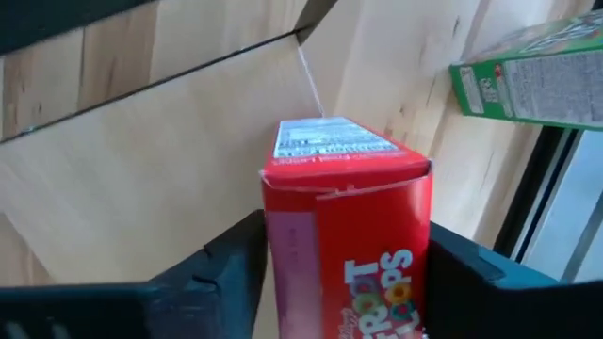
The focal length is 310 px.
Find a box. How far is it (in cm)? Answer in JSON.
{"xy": [346, 182], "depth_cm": 7.3}
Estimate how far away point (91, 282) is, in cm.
19.6
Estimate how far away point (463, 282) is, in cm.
6.9
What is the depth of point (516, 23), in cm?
24.3
